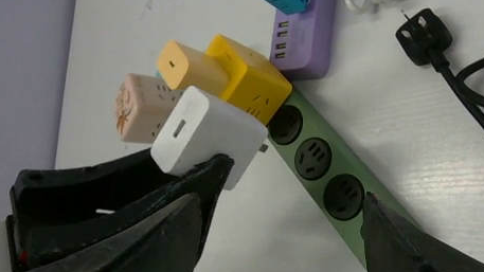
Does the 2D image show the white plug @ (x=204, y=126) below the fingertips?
Nope.
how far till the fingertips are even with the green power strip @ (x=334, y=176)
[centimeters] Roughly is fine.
12
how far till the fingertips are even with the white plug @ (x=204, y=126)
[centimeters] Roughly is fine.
9
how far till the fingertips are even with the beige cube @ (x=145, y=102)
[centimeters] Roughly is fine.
23
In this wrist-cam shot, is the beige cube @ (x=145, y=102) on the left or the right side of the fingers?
left
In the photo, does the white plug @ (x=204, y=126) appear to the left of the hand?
Yep.
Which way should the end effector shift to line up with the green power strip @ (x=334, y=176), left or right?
right
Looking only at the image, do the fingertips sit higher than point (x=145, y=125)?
Nope.
